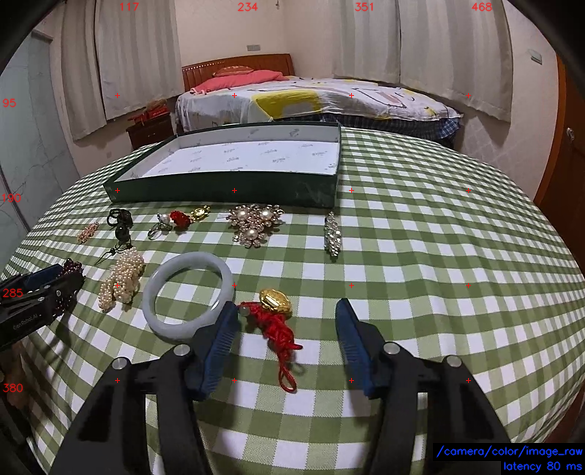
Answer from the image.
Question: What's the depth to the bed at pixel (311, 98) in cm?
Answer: Approx. 56.9 centimeters

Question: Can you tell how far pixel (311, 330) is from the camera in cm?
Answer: Approx. 12.1 centimeters

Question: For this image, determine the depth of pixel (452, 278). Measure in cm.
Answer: Approx. 13.5 centimeters

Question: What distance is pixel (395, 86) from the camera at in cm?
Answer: Approx. 124.5 centimeters

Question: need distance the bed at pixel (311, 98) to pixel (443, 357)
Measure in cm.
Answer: Approx. 70.7 centimeters

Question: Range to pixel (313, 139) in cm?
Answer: Approx. 34.4 centimeters

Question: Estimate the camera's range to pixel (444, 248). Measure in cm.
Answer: Approx. 15.7 centimeters

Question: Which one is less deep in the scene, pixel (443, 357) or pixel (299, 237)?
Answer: Pixel (443, 357)

